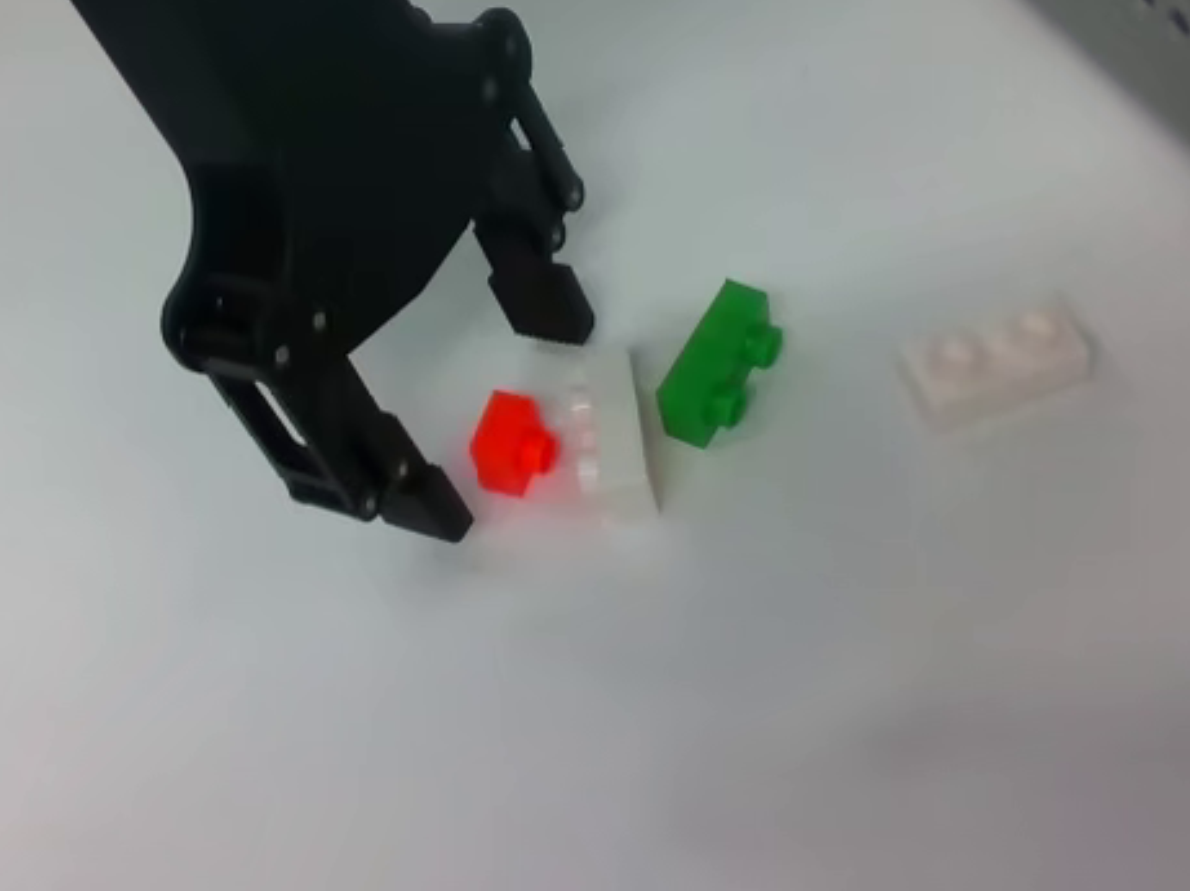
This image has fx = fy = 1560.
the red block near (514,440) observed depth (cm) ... 32
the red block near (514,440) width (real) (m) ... 0.02
